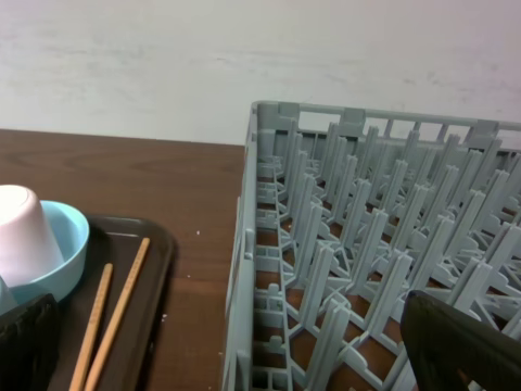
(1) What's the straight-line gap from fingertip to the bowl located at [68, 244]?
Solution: About 11.0 inches
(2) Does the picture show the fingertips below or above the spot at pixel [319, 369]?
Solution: Above
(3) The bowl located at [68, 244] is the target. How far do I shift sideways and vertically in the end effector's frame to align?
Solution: Left by 5.8 inches, then down by 4.4 inches
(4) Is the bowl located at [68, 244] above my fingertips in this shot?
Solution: Yes
